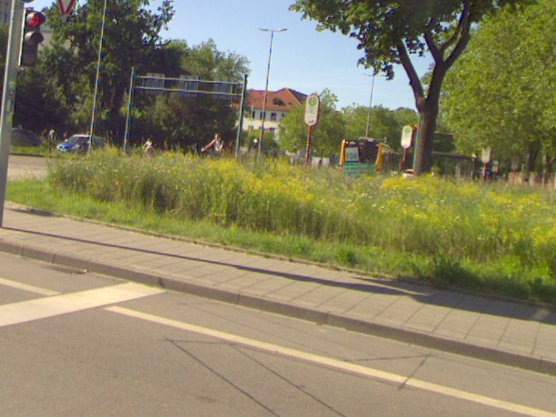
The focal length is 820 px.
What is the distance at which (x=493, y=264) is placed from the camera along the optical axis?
1272 cm

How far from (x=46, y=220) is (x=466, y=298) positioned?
6.40 meters

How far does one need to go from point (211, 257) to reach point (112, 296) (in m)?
3.19

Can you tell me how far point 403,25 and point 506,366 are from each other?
18.8 metres

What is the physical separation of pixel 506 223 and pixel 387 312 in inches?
171

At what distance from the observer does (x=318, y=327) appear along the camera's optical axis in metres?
8.86

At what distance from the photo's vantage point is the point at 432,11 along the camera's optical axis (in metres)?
25.1

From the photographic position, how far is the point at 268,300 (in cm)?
938

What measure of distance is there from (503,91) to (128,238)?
47809 mm

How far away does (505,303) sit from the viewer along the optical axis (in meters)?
11.4

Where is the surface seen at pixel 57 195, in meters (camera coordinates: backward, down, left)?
(-14.93, -0.22, 4.10)

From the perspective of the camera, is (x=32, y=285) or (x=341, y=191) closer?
(x=32, y=285)

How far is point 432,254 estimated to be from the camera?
13.4 m

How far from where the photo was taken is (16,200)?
1461 centimetres

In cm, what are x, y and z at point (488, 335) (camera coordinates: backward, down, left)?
(-928, 124, -208)

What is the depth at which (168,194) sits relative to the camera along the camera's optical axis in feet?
49.1

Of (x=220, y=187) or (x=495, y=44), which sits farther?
(x=495, y=44)

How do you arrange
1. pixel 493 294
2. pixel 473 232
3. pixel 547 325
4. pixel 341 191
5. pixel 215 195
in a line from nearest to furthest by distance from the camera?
pixel 547 325 < pixel 493 294 < pixel 473 232 < pixel 215 195 < pixel 341 191

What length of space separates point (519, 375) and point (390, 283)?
11.9 ft

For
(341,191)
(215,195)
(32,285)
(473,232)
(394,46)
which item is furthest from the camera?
(394,46)

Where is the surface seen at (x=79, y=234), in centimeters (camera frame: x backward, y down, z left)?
(-1218, 39, 301)

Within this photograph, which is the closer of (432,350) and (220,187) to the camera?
(432,350)

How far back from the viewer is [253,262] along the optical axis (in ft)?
39.1
